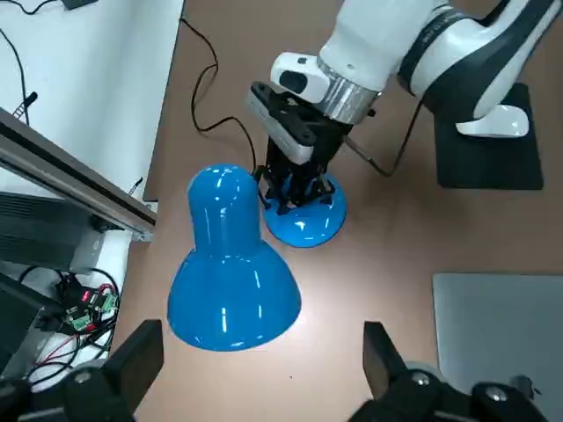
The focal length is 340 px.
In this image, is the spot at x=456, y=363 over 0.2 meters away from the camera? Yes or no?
yes
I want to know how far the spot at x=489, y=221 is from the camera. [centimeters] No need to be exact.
53
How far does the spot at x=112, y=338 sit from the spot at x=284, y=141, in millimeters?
442
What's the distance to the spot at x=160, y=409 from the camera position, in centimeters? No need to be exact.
51
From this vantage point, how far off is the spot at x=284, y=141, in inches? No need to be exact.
15
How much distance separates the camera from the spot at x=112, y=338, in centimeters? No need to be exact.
56
